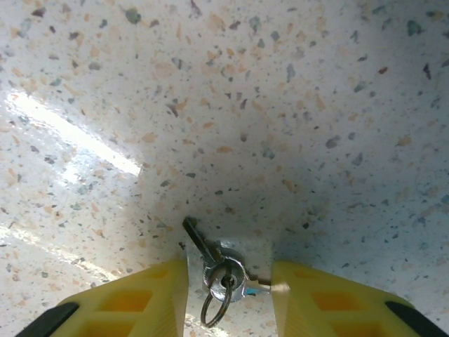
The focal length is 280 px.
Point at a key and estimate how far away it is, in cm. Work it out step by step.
Position in the image: (212, 258)
Edge pixels: (188, 217), (216, 264)
Apparent span = sqrt((216 - 188)^2 + (264 - 217)^2) = 55 px
True span ≈ 1.9 cm
Depth = focal length * true span / apparent span = 280 * 1.9 / 55 = 9.7 cm
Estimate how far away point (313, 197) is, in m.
0.09
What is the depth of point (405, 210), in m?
0.09
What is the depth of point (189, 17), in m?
0.07
